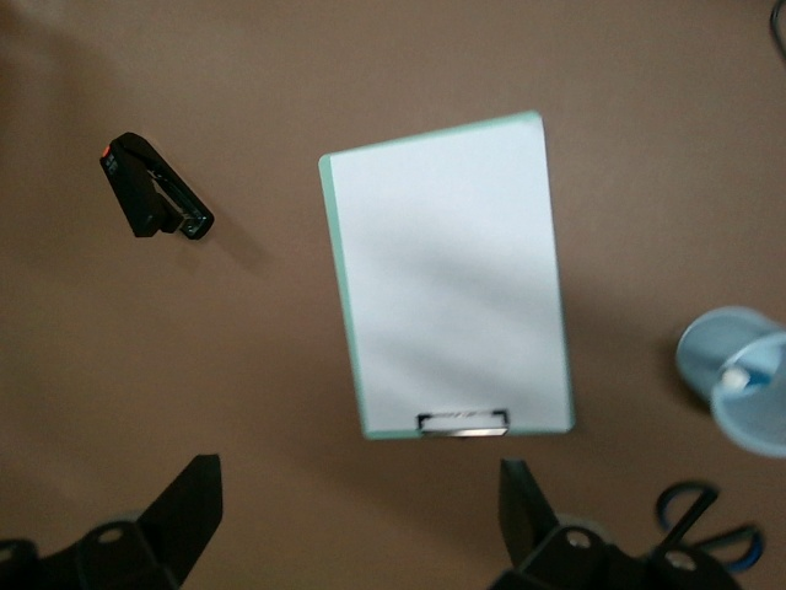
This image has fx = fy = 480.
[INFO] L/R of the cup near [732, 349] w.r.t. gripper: Right
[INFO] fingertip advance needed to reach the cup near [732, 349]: 17.8 cm
